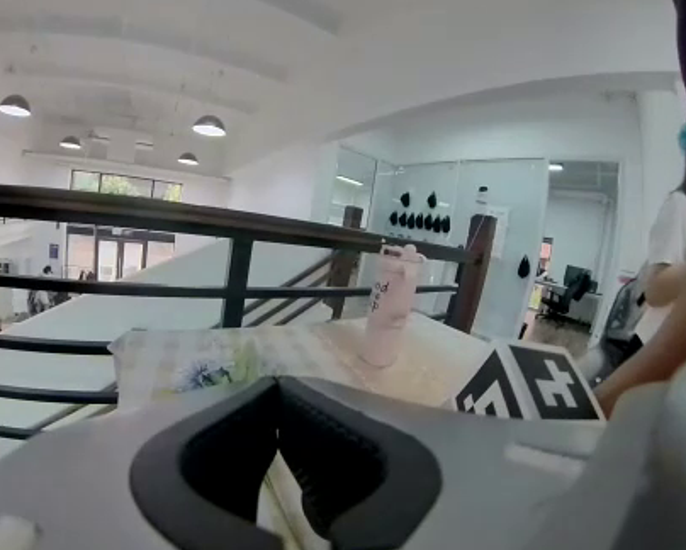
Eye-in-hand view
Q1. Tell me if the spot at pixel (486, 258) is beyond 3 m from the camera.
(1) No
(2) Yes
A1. 1

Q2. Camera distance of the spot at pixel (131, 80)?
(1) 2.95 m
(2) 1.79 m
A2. 1

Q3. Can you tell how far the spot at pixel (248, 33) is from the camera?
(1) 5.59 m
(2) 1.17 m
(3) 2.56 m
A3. 3

